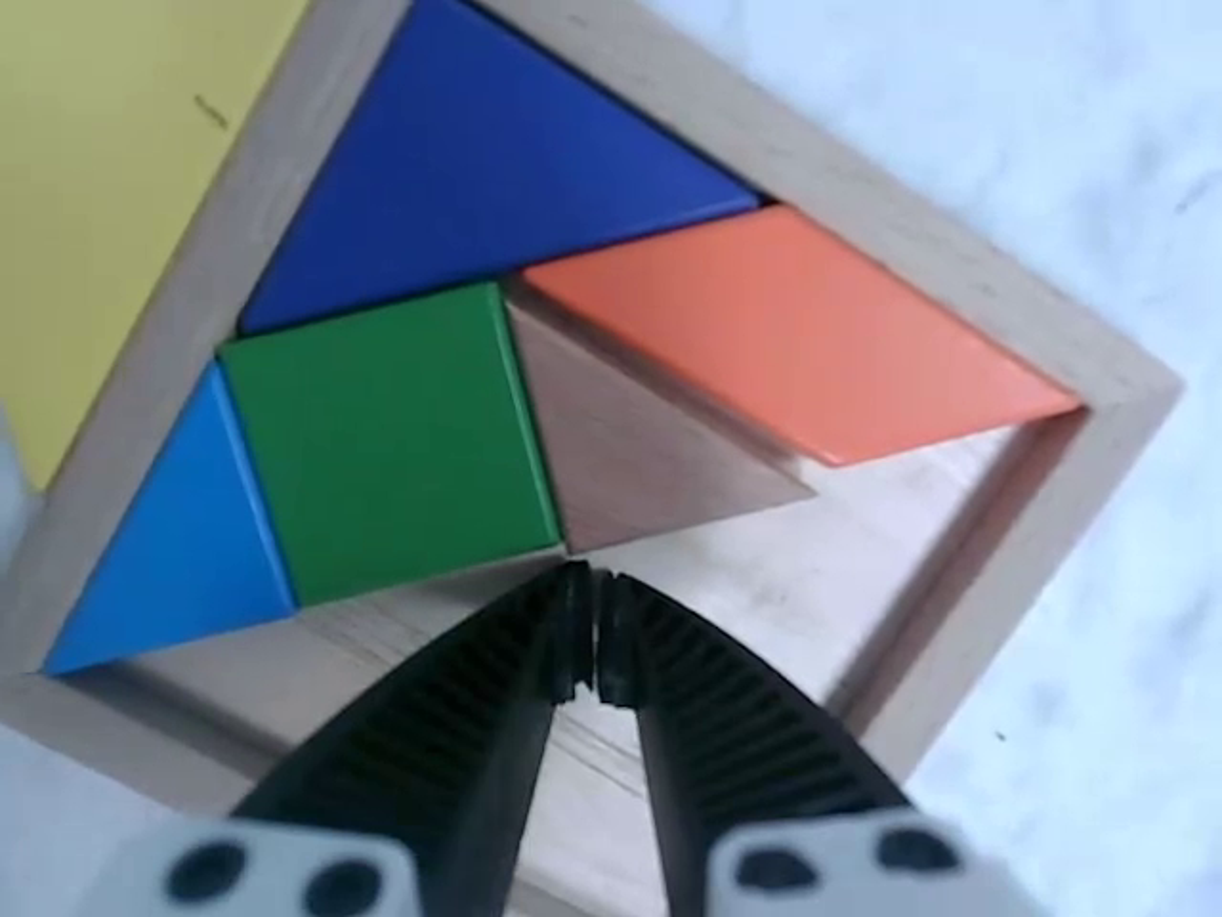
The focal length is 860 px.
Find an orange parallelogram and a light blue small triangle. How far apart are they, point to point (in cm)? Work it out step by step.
Orange parallelogram: pixel (802, 325), depth ≈ 11.2 cm
Light blue small triangle: pixel (174, 554), depth ≈ 11.2 cm
Difference across the image ≈ 8.7 cm
Depth difference = 11.2 - 11.2 = 0.0 cm
Distance = √(difference across the image² + depth difference²) = √(8.7² + 0.0²) = 8.7 cm
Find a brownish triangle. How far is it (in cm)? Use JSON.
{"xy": [640, 449], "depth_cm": 11.3}
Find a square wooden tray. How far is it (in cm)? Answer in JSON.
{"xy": [1003, 562], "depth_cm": 12.1}
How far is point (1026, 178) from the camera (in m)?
0.12
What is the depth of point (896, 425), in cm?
11.5
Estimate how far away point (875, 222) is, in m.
0.11
